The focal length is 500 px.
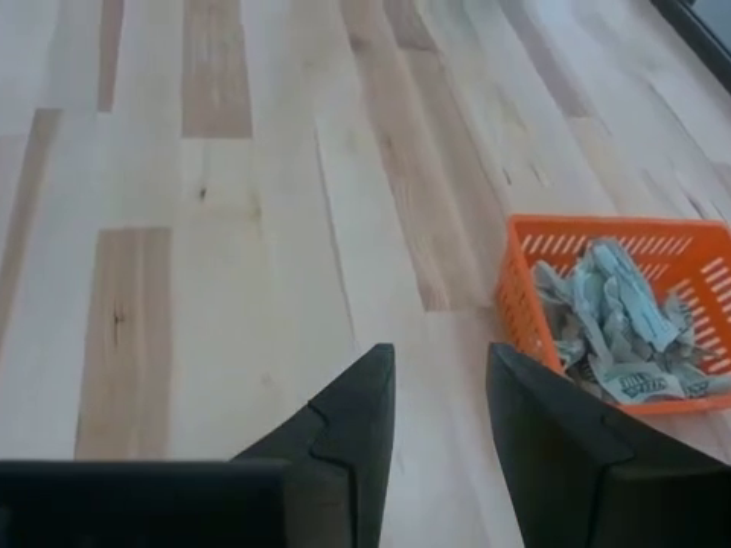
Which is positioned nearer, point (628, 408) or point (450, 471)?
point (628, 408)

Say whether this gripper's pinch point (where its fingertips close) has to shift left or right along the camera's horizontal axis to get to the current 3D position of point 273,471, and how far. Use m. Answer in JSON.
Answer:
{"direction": "left", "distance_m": 0.024}

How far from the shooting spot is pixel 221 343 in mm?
262

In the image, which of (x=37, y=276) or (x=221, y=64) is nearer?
(x=37, y=276)

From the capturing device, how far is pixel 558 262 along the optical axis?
29.2 centimetres

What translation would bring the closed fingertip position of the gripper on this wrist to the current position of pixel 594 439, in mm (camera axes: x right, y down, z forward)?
(13, 2, -45)

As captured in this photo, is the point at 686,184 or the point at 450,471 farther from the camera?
the point at 686,184

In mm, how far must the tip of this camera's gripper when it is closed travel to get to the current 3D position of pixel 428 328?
179

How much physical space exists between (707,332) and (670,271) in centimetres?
4.5

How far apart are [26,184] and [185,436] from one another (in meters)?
0.181

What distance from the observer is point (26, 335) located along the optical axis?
0.249m

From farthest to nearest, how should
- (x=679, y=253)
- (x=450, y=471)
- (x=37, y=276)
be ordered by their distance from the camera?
(x=679, y=253) → (x=37, y=276) → (x=450, y=471)

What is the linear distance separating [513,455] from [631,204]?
351 millimetres

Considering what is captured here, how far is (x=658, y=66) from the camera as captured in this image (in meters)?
0.505

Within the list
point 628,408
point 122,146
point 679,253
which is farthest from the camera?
point 122,146

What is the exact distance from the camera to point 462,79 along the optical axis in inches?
16.86

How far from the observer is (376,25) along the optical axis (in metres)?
0.454

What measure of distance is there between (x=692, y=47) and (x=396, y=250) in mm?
483

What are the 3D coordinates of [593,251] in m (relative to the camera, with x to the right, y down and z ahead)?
(0.130, -0.013, 0.275)

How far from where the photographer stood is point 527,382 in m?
0.083

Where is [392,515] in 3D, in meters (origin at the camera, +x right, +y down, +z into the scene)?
(0.013, 0.112, 0.228)

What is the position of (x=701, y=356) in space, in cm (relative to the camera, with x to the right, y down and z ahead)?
(20.7, 5.1, 29.1)

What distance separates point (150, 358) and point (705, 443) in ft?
1.016

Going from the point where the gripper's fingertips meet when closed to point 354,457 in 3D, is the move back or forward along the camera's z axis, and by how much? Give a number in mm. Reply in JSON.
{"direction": "back", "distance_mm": 47}

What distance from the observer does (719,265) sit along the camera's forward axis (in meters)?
0.292

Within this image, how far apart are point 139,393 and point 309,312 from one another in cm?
9.3

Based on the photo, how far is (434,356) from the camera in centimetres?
27.6
